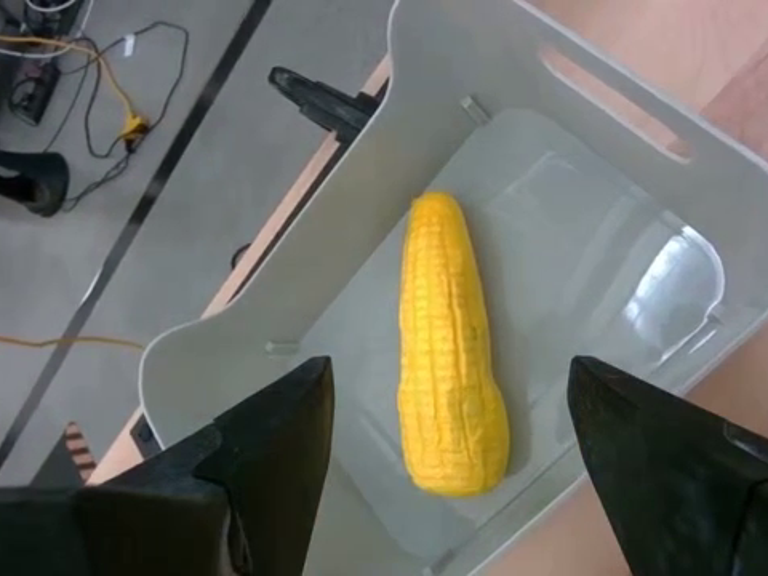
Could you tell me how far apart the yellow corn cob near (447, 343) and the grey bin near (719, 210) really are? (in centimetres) about 9.9 cm
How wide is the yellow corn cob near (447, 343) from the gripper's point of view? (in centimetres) about 3.6 cm
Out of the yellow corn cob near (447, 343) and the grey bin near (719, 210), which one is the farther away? the yellow corn cob
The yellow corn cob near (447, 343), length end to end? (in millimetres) about 123 mm
